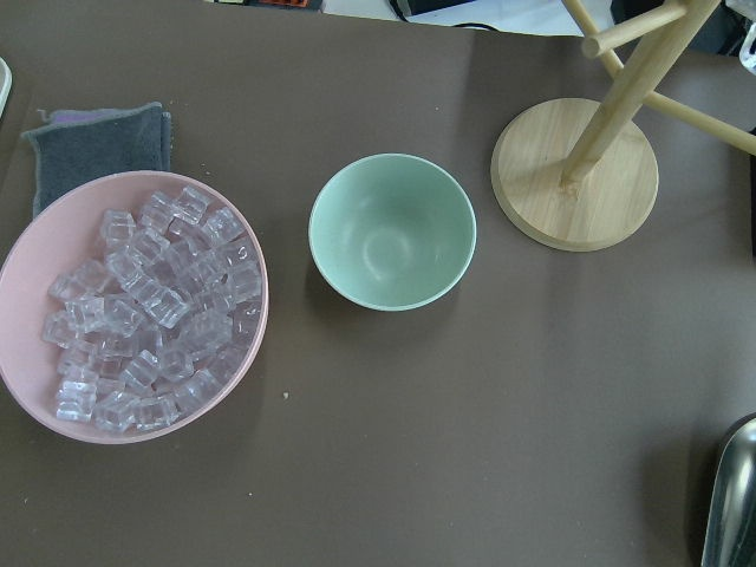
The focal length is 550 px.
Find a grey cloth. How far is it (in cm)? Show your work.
Location: (83, 147)
Opposite edges: (37, 166), (169, 121)
Size in pixels = √((169 - 37)² + (166 - 121)²) = 139 px
Real size ≈ 13.1 cm
Distance from the camera = focal length · real size / size in pixels = 550 · 13.1 / 139 = 51.8 cm
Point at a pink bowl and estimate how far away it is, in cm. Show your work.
Location: (59, 241)
Opposite edges: (134, 173), (134, 441)
Size in pixels = 441 - 173 = 268 px
Real size ≈ 19.8 cm
Distance from the camera = focal length · real size / size in pixels = 550 · 19.8 / 268 = 40.6 cm
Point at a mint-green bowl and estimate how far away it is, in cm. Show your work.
Location: (392, 219)
Opposite edges: (310, 232), (475, 232)
Size in pixels = 475 - 310 = 165 px
Real size ≈ 13.3 cm
Distance from the camera = focal length · real size / size in pixels = 550 · 13.3 / 165 = 44.3 cm
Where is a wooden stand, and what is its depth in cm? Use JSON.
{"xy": [573, 164], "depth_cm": 47.3}
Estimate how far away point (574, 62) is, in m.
0.541
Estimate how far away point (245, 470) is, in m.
0.447
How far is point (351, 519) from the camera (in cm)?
43.5
